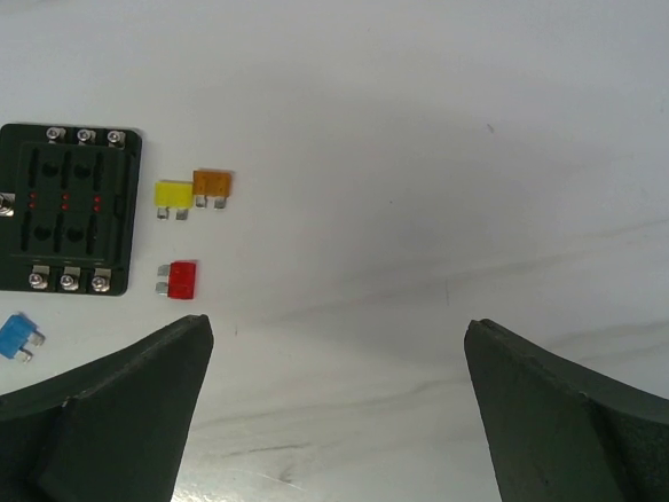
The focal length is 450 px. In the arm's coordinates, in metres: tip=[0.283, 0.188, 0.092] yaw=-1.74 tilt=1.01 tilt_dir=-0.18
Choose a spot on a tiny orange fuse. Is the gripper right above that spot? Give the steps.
Tiny orange fuse: at (212, 183)
Going straight down, the gripper lands at: (332, 330)
Offset right in the picture: about -0.061 m
Offset up in the picture: about 0.075 m
Picture right, in the arm's axes = (cos(yaw), sin(yaw)) = (cos(-1.74), sin(-1.74)) = (-0.168, -0.986)
Picture up, in the arm's axes = (-sin(yaw), cos(yaw)) = (0.986, -0.168)
Move = offset right * picture right + offset up * picture up = -0.061 * (-0.168, -0.986) + 0.075 * (0.986, -0.168) = (0.084, 0.048) m
New position = tip + move = (0.283, 0.188) + (0.084, 0.048) = (0.367, 0.236) m
Length of the move = sqrt(0.084^2 + 0.048^2) = 0.097 m
Lined up (within 0.02 m)? 0.097 >= 0.02, so no
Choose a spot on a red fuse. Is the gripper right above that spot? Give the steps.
Red fuse: at (179, 273)
Going straight down, the gripper lands at: (332, 330)
Offset right in the picture: about -0.077 m
Offset up in the picture: about 0.028 m
Picture right, in the arm's axes = (cos(yaw), sin(yaw)) = (cos(-1.74), sin(-1.74)) = (-0.168, -0.986)
Picture up, in the arm's axes = (-sin(yaw), cos(yaw)) = (0.986, -0.168)
Move = offset right * picture right + offset up * picture up = -0.077 * (-0.168, -0.986) + 0.028 * (0.986, -0.168) = (0.041, 0.071) m
New position = tip + move = (0.283, 0.188) + (0.041, 0.071) = (0.324, 0.259) m
Length of the move = sqrt(0.041^2 + 0.071^2) = 0.082 m
Lined up (within 0.02 m)? 0.082 >= 0.02, so no
